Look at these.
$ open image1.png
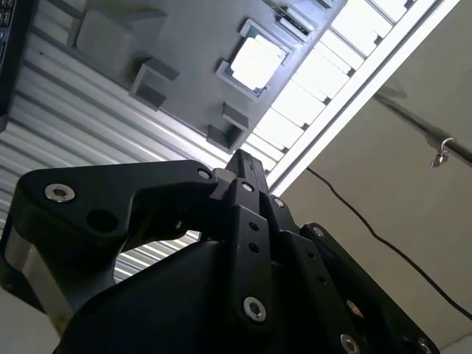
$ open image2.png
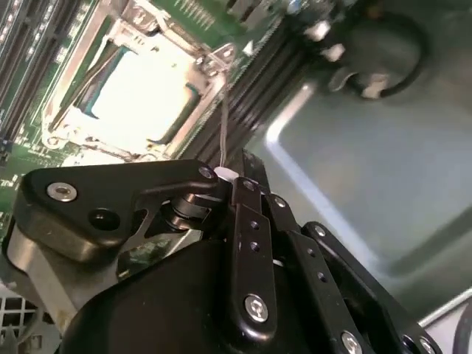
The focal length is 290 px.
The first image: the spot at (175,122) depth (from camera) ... 36.2 centimeters
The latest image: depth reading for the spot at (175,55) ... 15.0 centimeters
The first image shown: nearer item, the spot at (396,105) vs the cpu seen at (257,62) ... the cpu seen at (257,62)
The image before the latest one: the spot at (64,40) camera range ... 31.3 centimeters
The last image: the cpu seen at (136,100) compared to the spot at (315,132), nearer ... the cpu seen at (136,100)
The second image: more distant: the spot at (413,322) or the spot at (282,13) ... the spot at (282,13)
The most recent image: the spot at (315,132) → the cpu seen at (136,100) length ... 11.4 centimeters
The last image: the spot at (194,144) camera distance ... 19.9 centimeters
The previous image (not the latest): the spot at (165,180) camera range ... 9.4 centimeters
